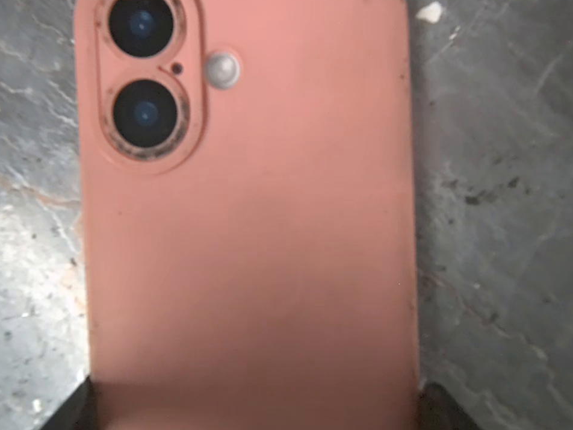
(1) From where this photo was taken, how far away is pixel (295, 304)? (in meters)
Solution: Its depth is about 0.091 meters.
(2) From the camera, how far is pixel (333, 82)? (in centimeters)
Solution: Looks like 8.7 centimeters.
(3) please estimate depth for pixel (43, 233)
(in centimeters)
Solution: It's roughly 10.4 centimeters from the lens.
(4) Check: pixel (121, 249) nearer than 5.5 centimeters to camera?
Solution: No.
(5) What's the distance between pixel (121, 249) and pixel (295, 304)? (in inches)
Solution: Roughly 1.6 inches in a straight line.
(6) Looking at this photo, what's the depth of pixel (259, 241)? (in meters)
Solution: Looks like 0.089 meters.
